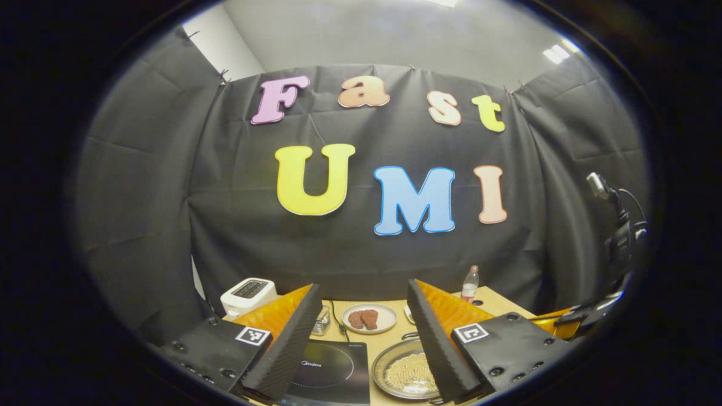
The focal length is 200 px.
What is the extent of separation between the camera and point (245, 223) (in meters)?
0.798

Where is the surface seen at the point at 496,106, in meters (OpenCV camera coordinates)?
(0.882, -0.702, 0.858)

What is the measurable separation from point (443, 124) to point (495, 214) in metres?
0.604

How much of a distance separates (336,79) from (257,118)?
0.500 meters

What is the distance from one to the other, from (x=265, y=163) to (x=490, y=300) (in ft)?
4.353

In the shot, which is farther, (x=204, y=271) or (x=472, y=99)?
(x=472, y=99)

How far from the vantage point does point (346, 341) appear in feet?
1.701

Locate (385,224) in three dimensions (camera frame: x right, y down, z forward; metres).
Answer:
(0.109, 0.108, 0.846)

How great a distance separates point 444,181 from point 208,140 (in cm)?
129.9

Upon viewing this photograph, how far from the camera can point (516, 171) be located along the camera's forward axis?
0.852 metres

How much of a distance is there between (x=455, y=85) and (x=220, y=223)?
1.602 metres

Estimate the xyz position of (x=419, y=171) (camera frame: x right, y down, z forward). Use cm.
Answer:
(27.3, -16.5, 86.4)

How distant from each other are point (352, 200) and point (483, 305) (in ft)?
2.773

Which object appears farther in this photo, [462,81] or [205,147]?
[462,81]

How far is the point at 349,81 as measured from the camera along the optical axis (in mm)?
861

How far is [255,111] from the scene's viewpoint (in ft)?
2.722

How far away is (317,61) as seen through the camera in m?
1.621

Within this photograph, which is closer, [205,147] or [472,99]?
[205,147]

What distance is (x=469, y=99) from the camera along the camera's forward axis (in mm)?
866

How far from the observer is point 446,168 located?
86.4 centimetres

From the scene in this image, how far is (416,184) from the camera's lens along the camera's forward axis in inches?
34.02
